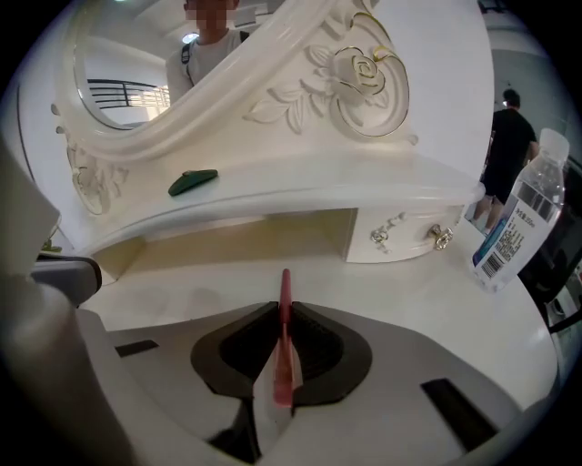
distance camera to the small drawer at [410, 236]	0.10 m
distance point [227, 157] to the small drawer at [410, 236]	0.22 m
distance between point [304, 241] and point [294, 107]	0.16 m
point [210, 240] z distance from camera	0.19 m
